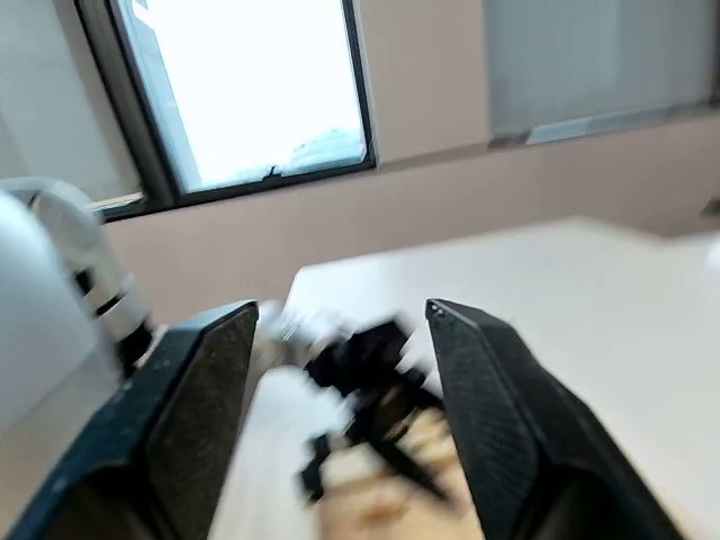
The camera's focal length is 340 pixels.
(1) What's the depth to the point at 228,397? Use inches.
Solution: 3.1 inches
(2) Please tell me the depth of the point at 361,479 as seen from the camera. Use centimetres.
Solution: 30.3 centimetres
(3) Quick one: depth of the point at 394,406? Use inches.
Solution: 9.9 inches
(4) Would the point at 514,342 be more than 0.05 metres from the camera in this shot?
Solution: yes
